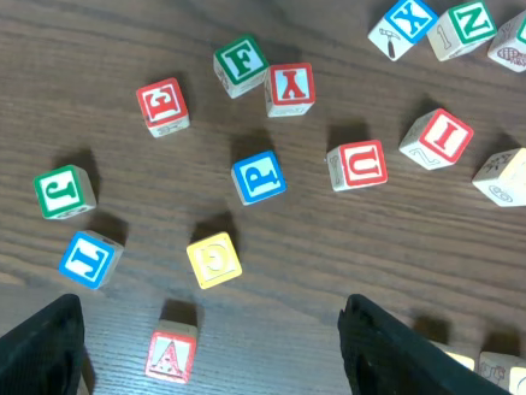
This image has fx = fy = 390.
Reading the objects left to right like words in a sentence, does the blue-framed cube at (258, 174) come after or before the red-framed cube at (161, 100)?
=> after
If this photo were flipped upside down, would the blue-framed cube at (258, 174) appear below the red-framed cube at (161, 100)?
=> no
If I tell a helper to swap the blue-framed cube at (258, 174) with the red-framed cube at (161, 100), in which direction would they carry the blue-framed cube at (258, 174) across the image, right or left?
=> left
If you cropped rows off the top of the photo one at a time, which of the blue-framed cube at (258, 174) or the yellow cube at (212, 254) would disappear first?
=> the blue-framed cube
